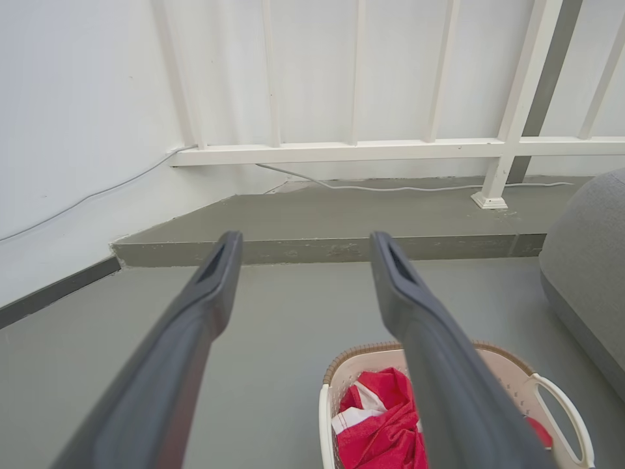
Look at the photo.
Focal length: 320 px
### Range to the point at (543, 272)?
(a) 17.5 inches
(b) 24.9 inches
b

### At what distance from the camera does the point at (438, 146) appear?
(a) 31.0 inches
(b) 19.7 inches
(c) 48.8 inches
(d) 12.5 inches
a

### Is it the case that the point at (363, 393) is closer to the camera than the point at (532, 58)?
(a) No
(b) Yes
b

### Find the distance between the point at (212, 75) and the point at (543, 272).
(a) 33.5 inches
(b) 8.7 inches
(c) 17.1 inches
a

